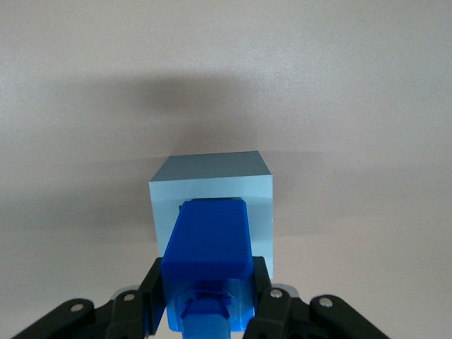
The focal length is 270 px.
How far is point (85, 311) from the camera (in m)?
0.10
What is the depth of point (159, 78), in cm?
25.4
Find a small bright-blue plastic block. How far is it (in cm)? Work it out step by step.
Location: (207, 268)
Edge pixels: (161, 269), (253, 269)
Span in pixels = 253 − 161 = 92 px
Physical span ≈ 4.4 cm
Depth = focal length × physical span ÷ span in pixels = 270 × 4.4 ÷ 92 = 12.9 cm
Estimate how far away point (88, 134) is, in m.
0.26
